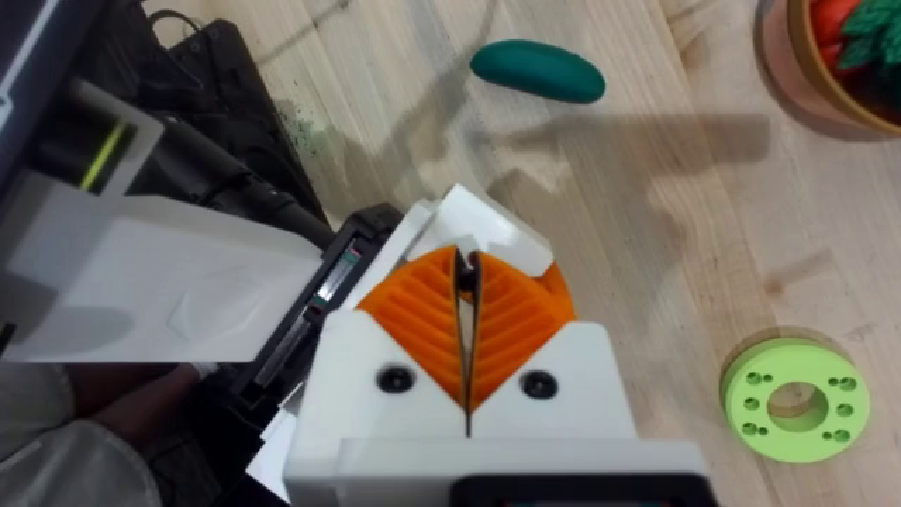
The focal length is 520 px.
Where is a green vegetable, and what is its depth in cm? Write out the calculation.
Location: (537, 69)
Edges: (477, 52), (606, 87)
Size in pixels = √((606 − 477)² + (87 − 52)²) = 134 px
Actual size ≈ 8.9 cm
Distance from the camera = focal length × actual size / size in pixels = 520 × 8.9 / 134 = 34.5 cm
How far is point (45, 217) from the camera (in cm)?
12.9
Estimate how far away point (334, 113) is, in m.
0.404
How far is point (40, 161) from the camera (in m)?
0.111
